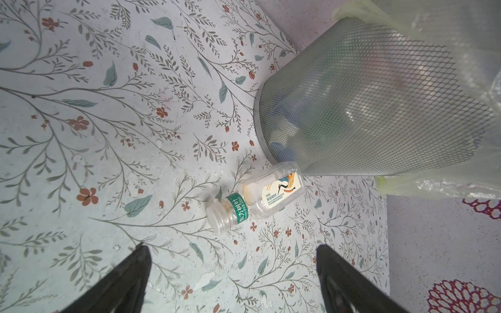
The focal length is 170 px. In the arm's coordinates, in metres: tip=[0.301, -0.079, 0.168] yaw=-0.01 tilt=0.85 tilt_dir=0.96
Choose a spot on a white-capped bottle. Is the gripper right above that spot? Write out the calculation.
White-capped bottle: pixel (274, 187)
Spot straight below the gripper: (165, 220)
Gap right in the image: about 0.140 m
Gap up in the image: about 0.039 m
Image right, in the arm's axes = (cos(yaw), sin(yaw)) = (cos(-0.01), sin(-0.01)) = (1.000, -0.010)
Image up, in the arm's axes = (-sin(yaw), cos(yaw)) = (0.010, 1.000)
Move = gap right * image right + gap up * image up = 0.140 * (1.000, -0.010) + 0.039 * (0.010, 1.000) = (0.140, 0.038) m
Goal = tip + move = (0.301, -0.079) + (0.140, 0.038) = (0.441, -0.041) m
Length of the move = sqrt(0.140^2 + 0.038^2) = 0.145 m
Lined up (within 0.02 m)? 0.145 >= 0.02, so no
